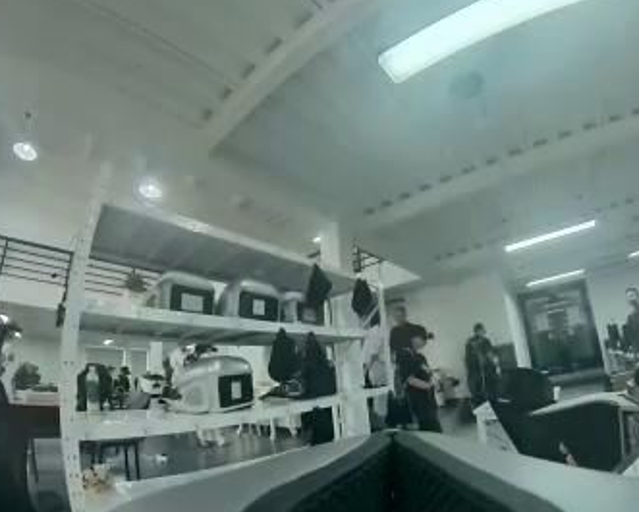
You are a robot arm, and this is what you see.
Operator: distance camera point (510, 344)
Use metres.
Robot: 4.175 m
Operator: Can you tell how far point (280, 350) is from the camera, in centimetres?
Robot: 140.5 cm
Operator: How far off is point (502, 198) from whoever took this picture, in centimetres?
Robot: 288.7 cm
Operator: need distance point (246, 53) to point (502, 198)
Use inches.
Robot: 112.5 in
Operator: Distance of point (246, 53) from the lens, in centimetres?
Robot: 158.3 cm
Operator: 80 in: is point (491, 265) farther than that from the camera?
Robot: Yes
